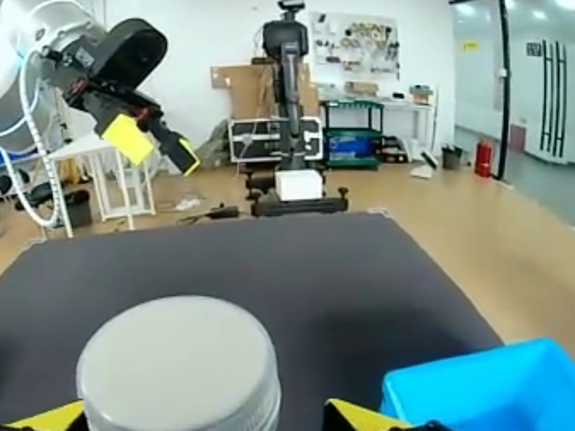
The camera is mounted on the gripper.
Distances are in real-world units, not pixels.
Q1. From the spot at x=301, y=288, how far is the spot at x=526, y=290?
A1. About 1.92 m.

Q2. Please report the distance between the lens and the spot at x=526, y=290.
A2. The spot at x=526, y=290 sits about 1.73 m away.

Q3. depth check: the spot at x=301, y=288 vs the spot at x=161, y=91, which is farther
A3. It would be the spot at x=161, y=91.

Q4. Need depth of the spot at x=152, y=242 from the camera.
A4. 0.55 m or so.

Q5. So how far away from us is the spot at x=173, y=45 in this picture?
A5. Depth: 3.63 m.

